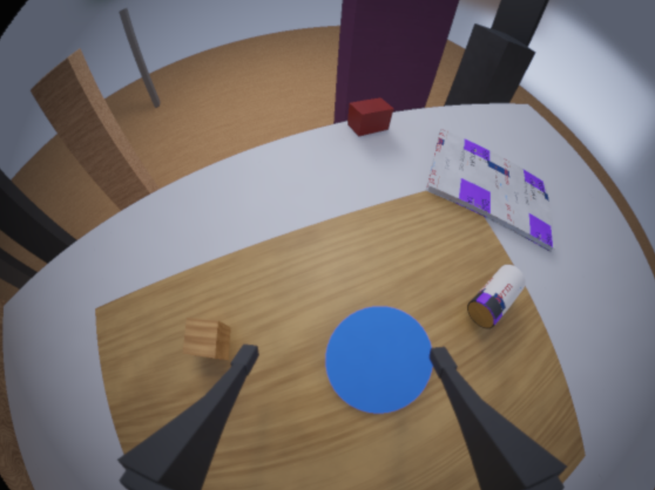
How far is the coaster at (378, 359) from me, looking through this camera? Tell me briefly.
Answer:
Roughly 186 millimeters.
How far is the book at (492, 188) from me, looking through this camera? Tell me briefly.
Answer:
Roughly 271 millimeters.
How far is the block at (207, 338) from me, looking through this camera? Tell me briefly.
Answer:
Roughly 167 millimeters.
How far is the spot at (424, 440) from me, looking through this camera? Tell me briefly.
Answer:
Roughly 154 millimeters.
How far is the spot at (521, 366) from me, looking through this camera? Tell me briefly.
Answer:
Roughly 178 millimeters.
How far is the battery at (497, 297) from me, looking through this camera? Tell me briefly.
Answer:
Roughly 181 millimeters.
Find the depth of the spot at (285, 94). Tell me briefly.
Answer:
It's about 1950 millimeters away.
Where along the depth axis is the spot at (497, 295), counting from the camera? Tell me briefly.
Answer:
The depth is 181 millimeters.
